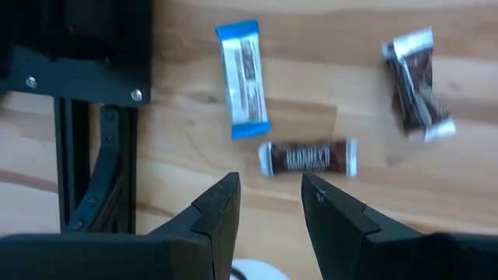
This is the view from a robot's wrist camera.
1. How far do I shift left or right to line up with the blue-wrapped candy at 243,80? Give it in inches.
0.7 in left, roughly.
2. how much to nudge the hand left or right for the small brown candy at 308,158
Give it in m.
0.038 m right, more or less.
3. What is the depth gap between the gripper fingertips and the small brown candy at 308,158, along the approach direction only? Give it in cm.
Still 9.9 cm.
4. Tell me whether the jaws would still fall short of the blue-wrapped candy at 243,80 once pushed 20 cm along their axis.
no
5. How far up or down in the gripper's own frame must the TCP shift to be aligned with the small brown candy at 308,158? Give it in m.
Go 0.030 m down.
